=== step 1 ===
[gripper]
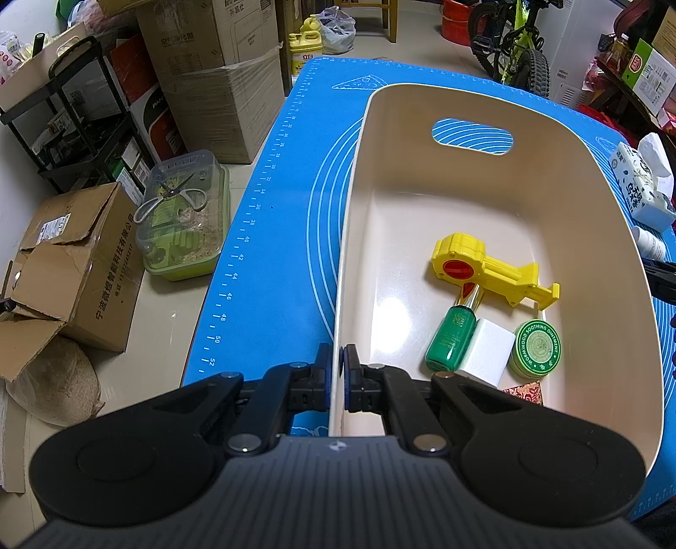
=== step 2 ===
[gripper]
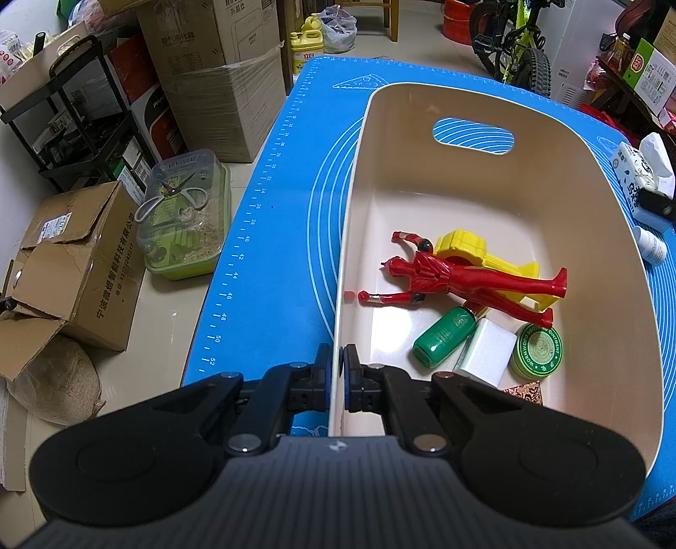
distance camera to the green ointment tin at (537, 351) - 0.214 m
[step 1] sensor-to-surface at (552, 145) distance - 0.226 m
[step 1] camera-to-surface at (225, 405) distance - 0.076 m
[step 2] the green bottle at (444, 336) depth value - 0.218 m
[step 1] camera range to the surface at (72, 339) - 0.579 m
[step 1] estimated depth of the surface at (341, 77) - 0.433 m
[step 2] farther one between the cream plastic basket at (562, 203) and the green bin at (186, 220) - the green bin
